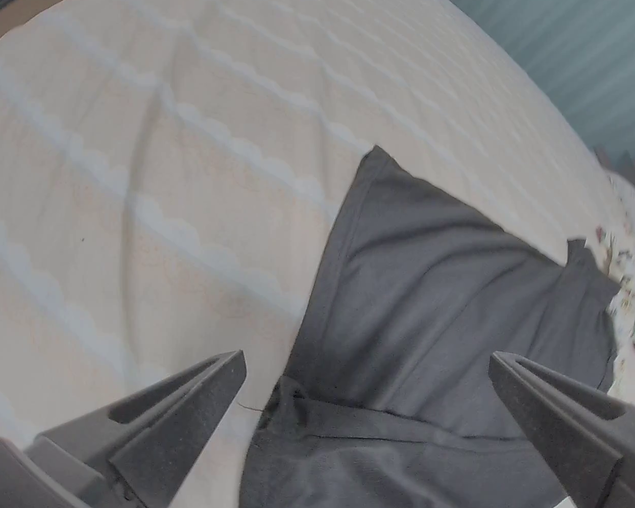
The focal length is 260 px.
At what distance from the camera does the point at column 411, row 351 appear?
17.6 cm.
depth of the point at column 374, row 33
32.7 cm.
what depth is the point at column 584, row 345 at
27.1 cm.
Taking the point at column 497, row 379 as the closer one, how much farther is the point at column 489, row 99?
32.8 cm.
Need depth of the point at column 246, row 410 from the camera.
14.1 cm.
